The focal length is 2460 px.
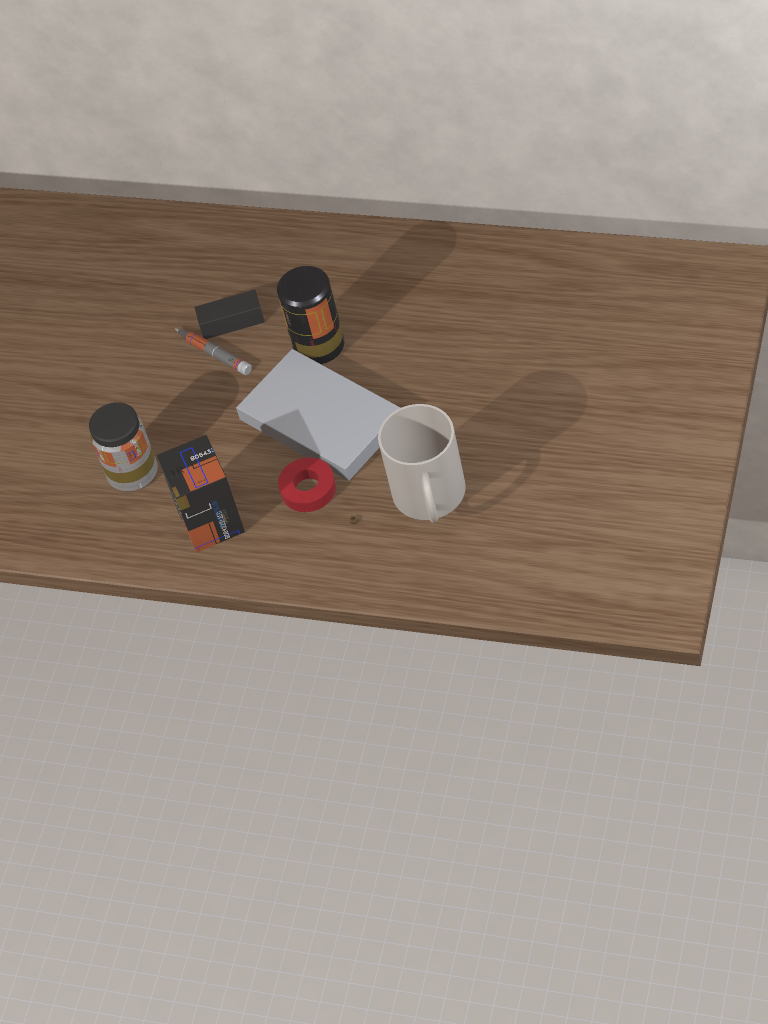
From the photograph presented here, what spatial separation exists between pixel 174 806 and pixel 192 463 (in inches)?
37.68

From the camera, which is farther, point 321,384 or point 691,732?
point 691,732

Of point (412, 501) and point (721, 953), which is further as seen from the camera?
point (721, 953)

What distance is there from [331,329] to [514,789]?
0.897 meters

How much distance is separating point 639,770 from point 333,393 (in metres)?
0.901

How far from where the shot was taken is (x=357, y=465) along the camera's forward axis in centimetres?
299.4

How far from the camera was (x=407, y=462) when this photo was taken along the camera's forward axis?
298.3 cm

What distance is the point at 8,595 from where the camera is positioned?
3987mm

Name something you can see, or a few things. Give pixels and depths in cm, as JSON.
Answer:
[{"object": "box", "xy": [317, 413], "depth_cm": 303.0}, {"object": "jar", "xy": [122, 446], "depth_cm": 296.4}]

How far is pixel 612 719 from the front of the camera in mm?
3685

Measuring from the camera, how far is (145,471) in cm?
301.4

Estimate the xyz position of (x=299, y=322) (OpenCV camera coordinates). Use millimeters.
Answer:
(-104, -234, 3039)

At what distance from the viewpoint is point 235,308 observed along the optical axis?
314.3 centimetres

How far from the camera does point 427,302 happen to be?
3142 mm

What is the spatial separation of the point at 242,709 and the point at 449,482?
99.6 centimetres

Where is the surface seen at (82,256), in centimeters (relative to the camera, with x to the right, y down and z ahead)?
(-40.2, -34.0, 327.9)

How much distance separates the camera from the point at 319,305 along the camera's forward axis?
3.020 meters
